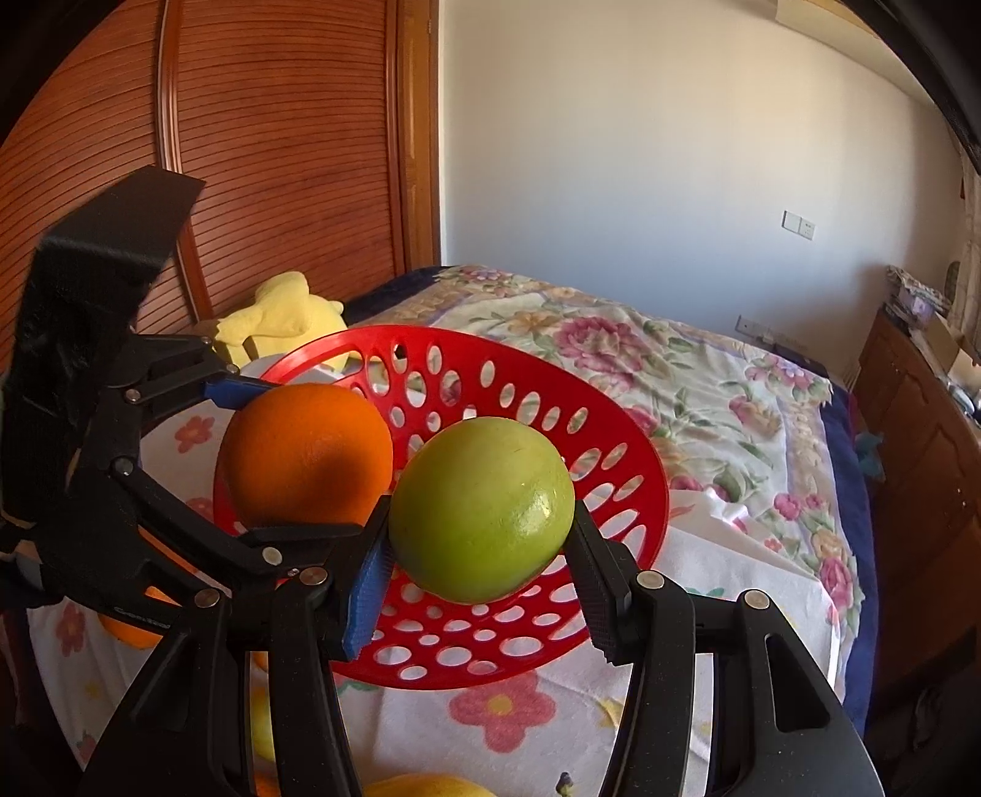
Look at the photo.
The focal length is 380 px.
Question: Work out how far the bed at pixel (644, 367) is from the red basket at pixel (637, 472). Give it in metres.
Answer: Straight line: 0.811 m.

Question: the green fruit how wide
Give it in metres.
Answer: I'd put it at 0.051 m.

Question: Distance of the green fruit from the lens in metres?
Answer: 0.083 m from the camera.

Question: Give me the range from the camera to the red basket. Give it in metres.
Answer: It's roughly 0.188 m from the lens.

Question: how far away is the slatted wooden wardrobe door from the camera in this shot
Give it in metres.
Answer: About 0.657 m.

